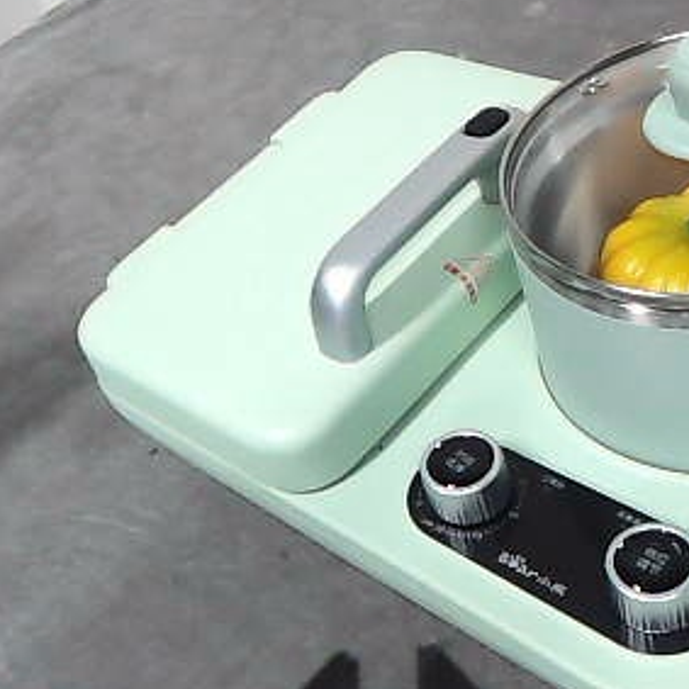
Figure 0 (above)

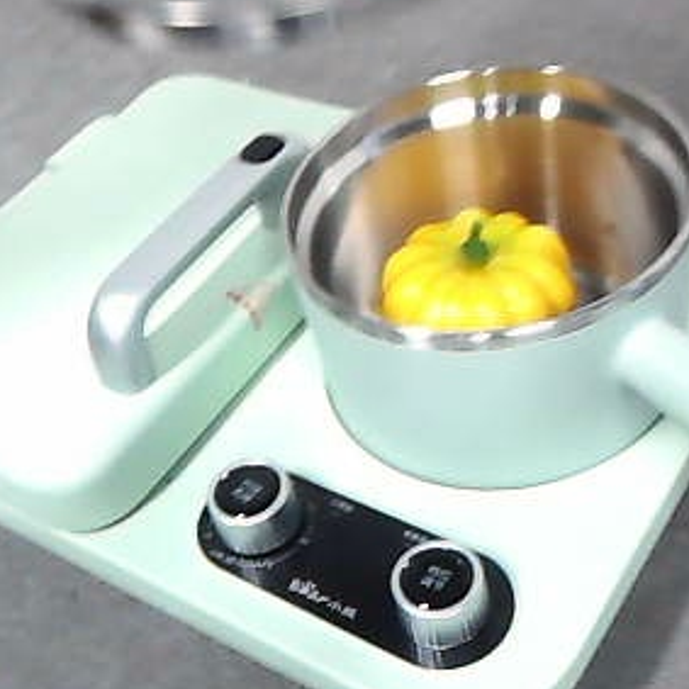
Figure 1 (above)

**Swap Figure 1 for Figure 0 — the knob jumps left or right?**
right

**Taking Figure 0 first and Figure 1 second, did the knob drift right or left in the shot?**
left

